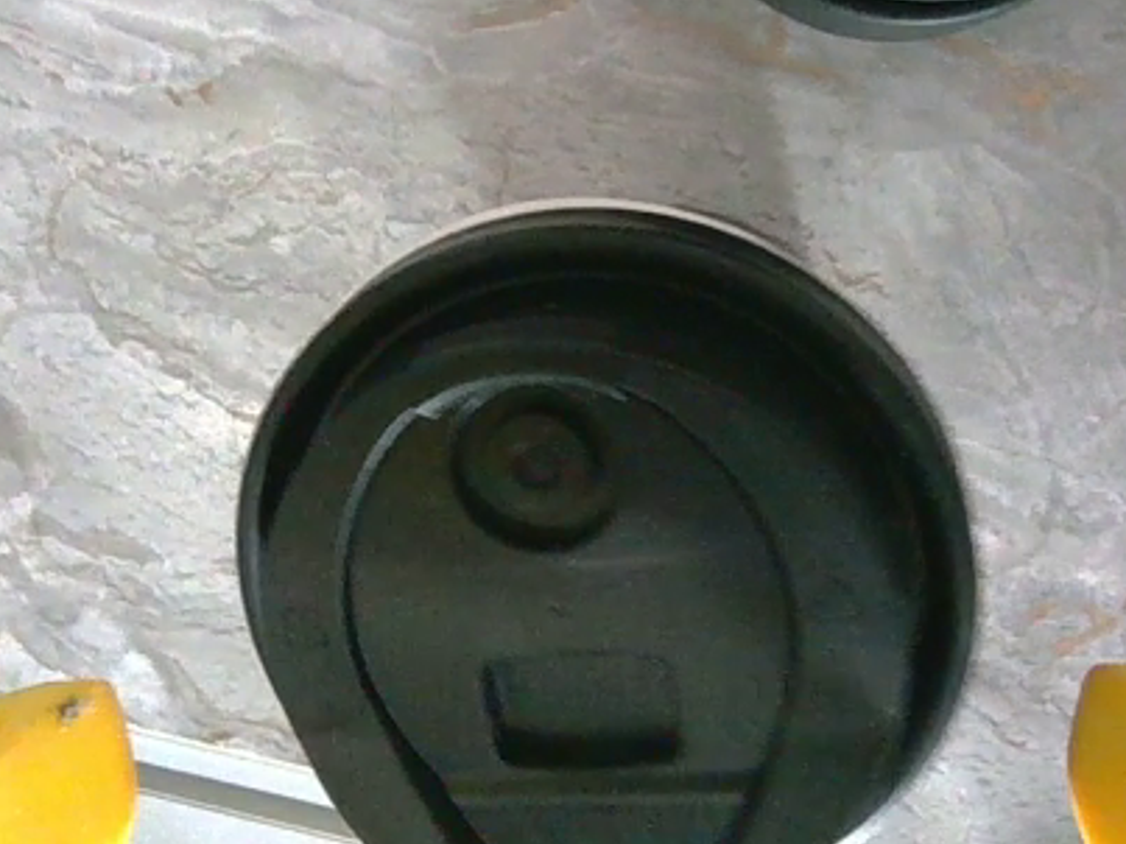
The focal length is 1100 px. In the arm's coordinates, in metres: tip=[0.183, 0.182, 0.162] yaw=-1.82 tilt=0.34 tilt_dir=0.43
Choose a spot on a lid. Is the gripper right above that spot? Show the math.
Lid: pixel (607, 551)
Spot straight below the gripper: (647, 614)
Gap right in the image ≈ -0.004 m
Gap up in the image ≈ 0.007 m
Image right, in the arm's axes = (cos(yaw), sin(yaw)) = (cos(-1.82), sin(-1.82)) = (-0.247, -0.969)
Image up, in the arm's axes = (-sin(yaw), cos(yaw)) = (0.969, -0.247)
Move = gap right × image right + gap up × image up = -0.004 × (-0.247, -0.969) + 0.007 × (0.969, -0.247) = (0.008, 0.002) m
Goal = tip + move = (0.183, 0.182) + (0.008, 0.002) = (0.191, 0.184) m
Distance to move = √(0.008² + 0.002²) = 0.008 m
Lined up (within 0.02 m)? 0.008 < 0.02, so yes
